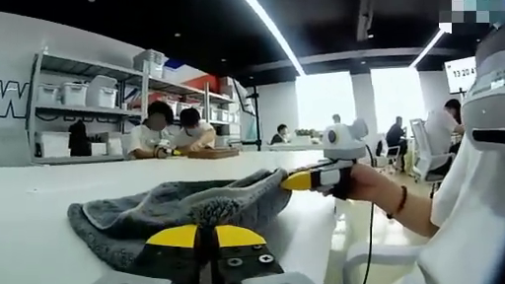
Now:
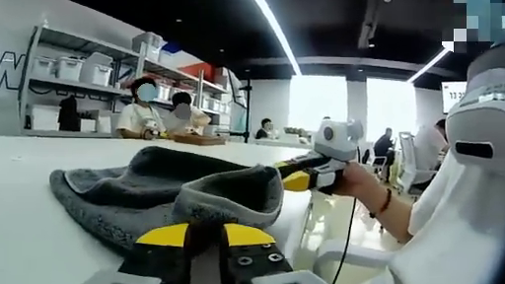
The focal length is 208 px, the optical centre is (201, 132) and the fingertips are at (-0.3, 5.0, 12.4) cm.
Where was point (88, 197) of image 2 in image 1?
[110, 233]
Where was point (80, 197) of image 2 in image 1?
[102, 233]
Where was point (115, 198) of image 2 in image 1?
[139, 232]
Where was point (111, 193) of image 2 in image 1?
[134, 227]
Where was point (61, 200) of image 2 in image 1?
[82, 236]
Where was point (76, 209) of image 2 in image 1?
[99, 246]
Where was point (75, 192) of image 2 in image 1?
[96, 228]
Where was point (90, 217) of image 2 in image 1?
[113, 251]
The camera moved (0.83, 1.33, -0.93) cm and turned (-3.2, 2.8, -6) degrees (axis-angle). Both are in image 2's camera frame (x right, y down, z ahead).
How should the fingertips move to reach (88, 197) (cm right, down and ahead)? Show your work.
Same point in image 1: (110, 233)
Lens distortion: too large to triangulate
Depth by eye ≈ 22.2 cm
Right of the camera ≈ -14.0 cm
Down from the camera ≈ 8.1 cm
From the fingertips = (right, down, depth) - fingertips = (-14.0, 8.1, 22.2) - (-0.3, 5.0, 12.4) = (-13.7, 3.1, 9.8) cm
Between the fingers? no
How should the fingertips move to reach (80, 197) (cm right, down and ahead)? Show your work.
Same point in image 1: (102, 233)
Lens distortion: too large to triangulate
Depth by eye ≈ 22.5 cm
Right of the camera ≈ -15.5 cm
Down from the camera ≈ 8.4 cm
From the fingertips = (right, down, depth) - fingertips = (-15.5, 8.4, 22.5) - (-0.3, 5.0, 12.4) = (-15.2, 3.4, 10.1) cm
Between the fingers? no
